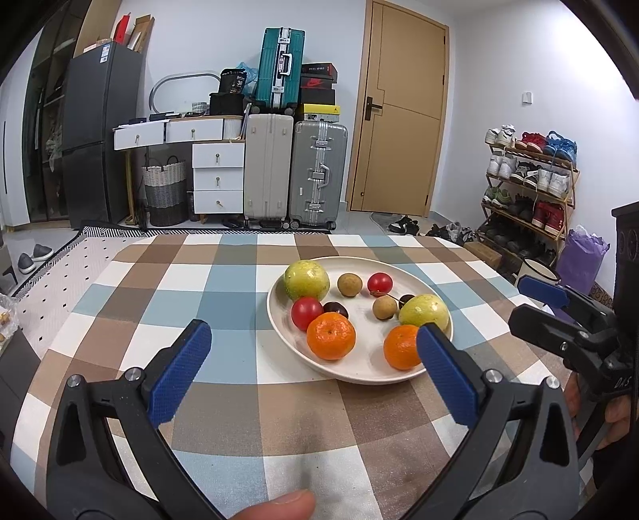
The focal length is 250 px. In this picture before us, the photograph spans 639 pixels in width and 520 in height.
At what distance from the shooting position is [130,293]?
0.276 metres

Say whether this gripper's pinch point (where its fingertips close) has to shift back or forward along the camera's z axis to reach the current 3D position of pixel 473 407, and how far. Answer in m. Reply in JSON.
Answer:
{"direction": "back", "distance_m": 0.078}

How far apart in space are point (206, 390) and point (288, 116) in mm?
1725

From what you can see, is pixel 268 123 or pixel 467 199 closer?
pixel 268 123

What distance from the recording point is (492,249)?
1.465m

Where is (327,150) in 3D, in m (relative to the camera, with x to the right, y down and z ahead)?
(0.105, -0.719, 1.657)

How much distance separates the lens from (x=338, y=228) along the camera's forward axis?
200.6cm

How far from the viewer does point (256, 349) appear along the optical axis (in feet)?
0.765

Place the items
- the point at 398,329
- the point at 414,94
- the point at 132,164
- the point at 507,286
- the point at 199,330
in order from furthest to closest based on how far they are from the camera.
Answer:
the point at 414,94 > the point at 132,164 > the point at 507,286 > the point at 398,329 > the point at 199,330

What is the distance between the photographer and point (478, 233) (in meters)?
1.607

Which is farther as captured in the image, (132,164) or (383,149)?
(383,149)

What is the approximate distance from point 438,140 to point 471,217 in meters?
0.959

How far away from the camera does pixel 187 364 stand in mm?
79

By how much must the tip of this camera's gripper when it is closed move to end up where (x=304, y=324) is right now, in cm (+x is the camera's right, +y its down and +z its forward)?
(-0.8, 4.1, 11.5)

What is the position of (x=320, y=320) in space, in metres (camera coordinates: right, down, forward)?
(0.008, 0.065, 0.224)

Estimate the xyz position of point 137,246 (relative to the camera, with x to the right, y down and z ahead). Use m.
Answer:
(-0.345, -0.009, 0.398)

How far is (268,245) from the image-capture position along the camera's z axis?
1.465 feet

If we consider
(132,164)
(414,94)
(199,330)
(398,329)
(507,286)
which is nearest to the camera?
(199,330)

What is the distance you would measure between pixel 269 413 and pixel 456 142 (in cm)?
289.7

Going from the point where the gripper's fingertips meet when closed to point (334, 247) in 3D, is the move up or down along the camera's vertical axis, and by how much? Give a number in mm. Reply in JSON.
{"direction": "up", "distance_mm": 42}

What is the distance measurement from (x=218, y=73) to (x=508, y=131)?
7.926 feet

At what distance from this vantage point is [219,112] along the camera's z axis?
59.84 inches

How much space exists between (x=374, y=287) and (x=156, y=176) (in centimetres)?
188.2

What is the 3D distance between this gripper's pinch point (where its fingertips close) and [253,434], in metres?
0.119

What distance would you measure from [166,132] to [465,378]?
1977 millimetres

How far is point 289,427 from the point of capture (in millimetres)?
158
